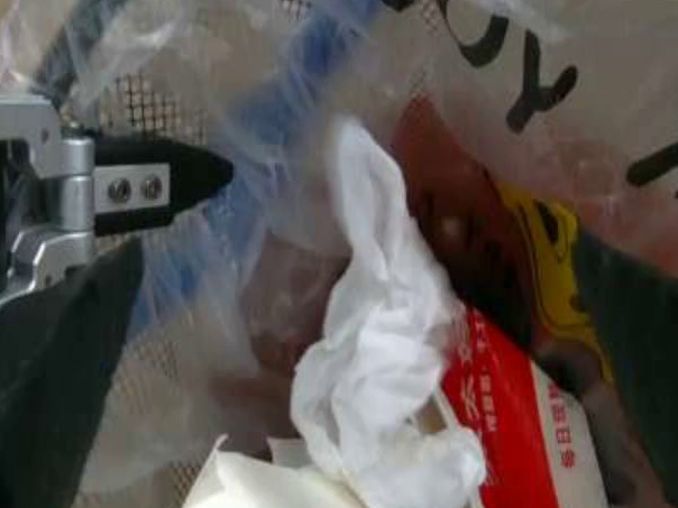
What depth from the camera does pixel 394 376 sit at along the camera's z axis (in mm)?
217

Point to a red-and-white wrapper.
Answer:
(522, 464)

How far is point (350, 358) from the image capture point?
216 mm

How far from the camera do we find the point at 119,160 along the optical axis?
0.161 meters

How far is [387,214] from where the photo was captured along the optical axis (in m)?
0.210

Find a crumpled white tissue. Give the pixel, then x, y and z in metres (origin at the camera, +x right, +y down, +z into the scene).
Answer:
[390,352], at (0.020, 0.029, 0.216)
